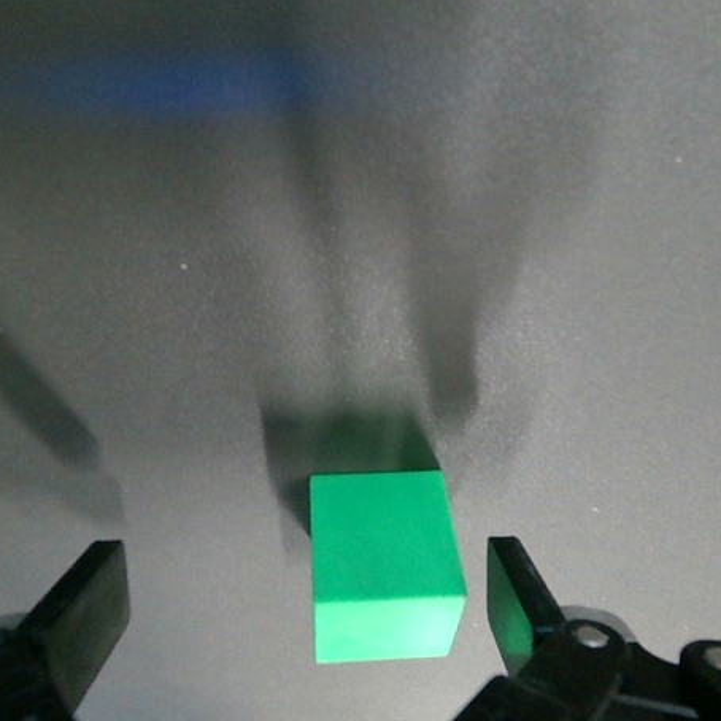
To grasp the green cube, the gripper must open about 3.5 cm.
